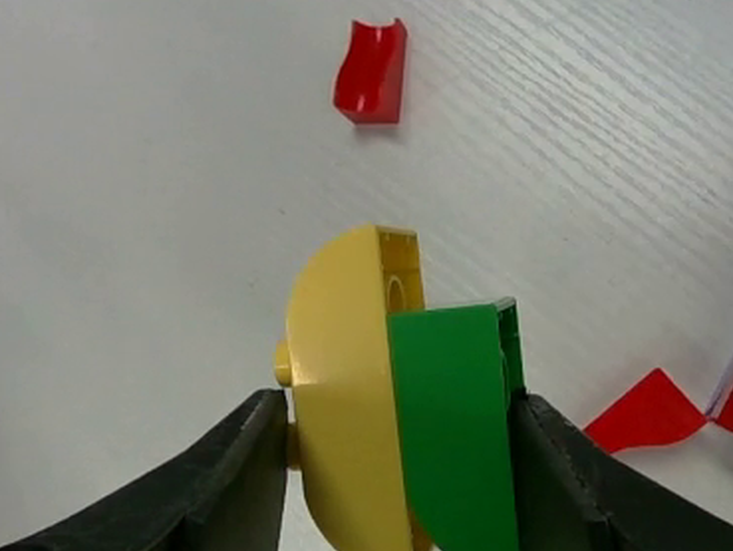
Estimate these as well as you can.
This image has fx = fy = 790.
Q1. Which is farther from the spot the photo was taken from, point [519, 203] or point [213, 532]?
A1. Point [519, 203].

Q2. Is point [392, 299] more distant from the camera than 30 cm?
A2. Nope.

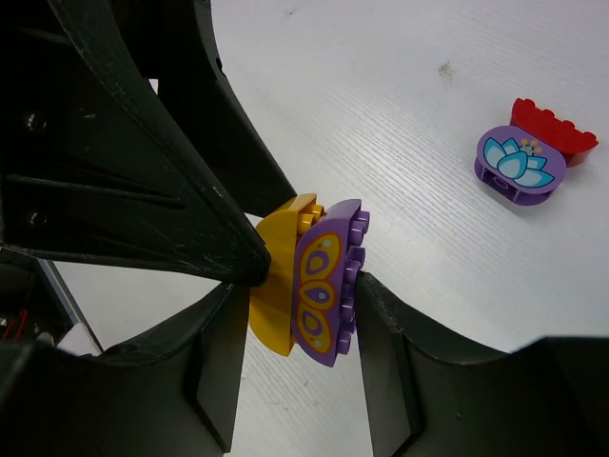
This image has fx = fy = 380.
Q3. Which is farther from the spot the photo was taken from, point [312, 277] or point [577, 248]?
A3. Point [577, 248].

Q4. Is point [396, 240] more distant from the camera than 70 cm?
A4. Nope.

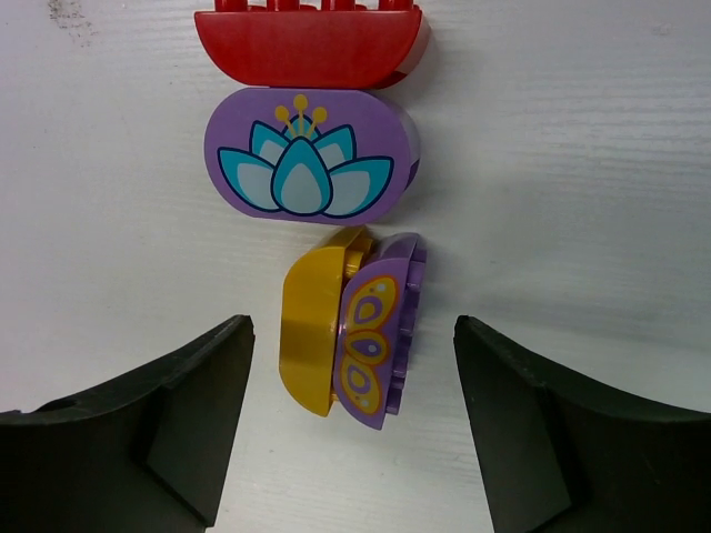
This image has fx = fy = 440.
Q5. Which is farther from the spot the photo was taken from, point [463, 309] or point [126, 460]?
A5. Point [463, 309].

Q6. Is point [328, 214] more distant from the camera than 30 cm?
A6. Nope.

